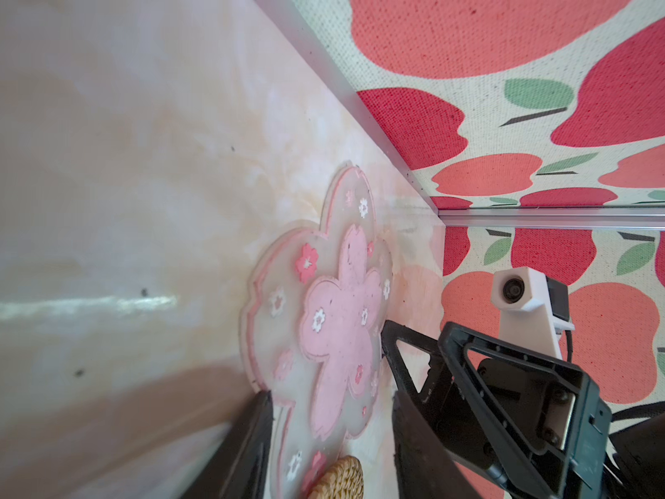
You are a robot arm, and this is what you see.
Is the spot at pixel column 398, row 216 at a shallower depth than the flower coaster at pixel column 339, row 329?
no

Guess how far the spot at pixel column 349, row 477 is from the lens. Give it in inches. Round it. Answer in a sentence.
The spot at pixel column 349, row 477 has a depth from the camera of 6 inches.

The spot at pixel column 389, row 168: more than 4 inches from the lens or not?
yes

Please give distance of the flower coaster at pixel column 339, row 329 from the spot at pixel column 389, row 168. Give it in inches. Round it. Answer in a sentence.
A straight line from the flower coaster at pixel column 339, row 329 to the spot at pixel column 389, row 168 would be 5 inches long.

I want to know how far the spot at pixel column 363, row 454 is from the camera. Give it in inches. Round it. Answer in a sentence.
Looking through the camera, the spot at pixel column 363, row 454 is about 8 inches away.

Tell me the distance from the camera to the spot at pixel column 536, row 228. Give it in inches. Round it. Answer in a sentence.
The spot at pixel column 536, row 228 is at a depth of 21 inches.

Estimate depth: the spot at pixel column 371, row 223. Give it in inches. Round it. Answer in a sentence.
From the lens, the spot at pixel column 371, row 223 is about 7 inches away.

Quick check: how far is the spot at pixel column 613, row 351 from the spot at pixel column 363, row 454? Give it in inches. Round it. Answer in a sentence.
Measured in 3D, the distance from the spot at pixel column 613, row 351 to the spot at pixel column 363, row 454 is 21 inches.

